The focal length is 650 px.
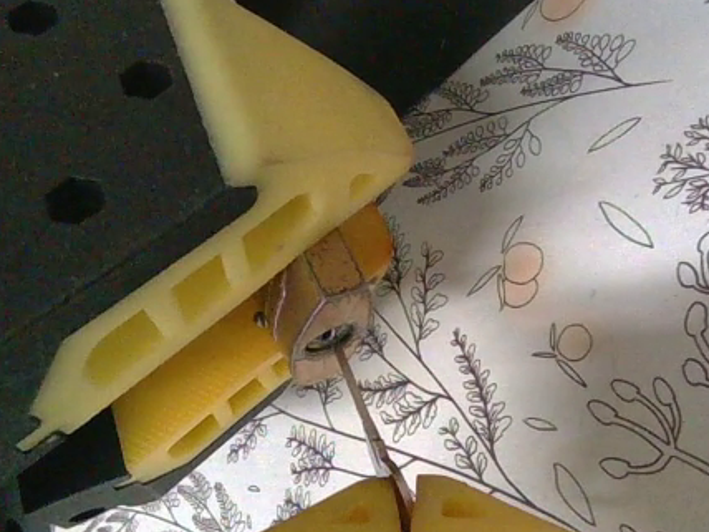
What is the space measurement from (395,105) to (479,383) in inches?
3.00

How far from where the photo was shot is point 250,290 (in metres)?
0.089

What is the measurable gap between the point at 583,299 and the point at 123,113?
0.082m

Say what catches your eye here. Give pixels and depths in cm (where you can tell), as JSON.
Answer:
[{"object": "thin key", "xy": [366, 418]}, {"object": "padlock", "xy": [332, 305], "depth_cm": 9.2}]

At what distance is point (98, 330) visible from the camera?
2.76 inches

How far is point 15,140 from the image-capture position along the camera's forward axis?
71 mm

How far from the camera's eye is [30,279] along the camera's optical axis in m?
0.064

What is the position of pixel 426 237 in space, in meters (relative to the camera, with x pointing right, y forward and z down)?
(0.017, 0.149, -0.007)

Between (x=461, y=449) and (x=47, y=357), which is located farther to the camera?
(x=461, y=449)

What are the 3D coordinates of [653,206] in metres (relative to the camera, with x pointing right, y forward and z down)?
(0.052, 0.110, -0.010)

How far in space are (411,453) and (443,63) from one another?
0.301 feet

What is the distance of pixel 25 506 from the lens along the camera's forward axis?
4.04 inches

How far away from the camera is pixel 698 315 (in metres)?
0.099

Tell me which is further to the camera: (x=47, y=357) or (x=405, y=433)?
(x=405, y=433)

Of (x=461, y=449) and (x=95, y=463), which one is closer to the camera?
(x=95, y=463)

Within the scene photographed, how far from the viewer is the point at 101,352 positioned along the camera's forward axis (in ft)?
0.258

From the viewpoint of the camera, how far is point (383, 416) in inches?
5.64
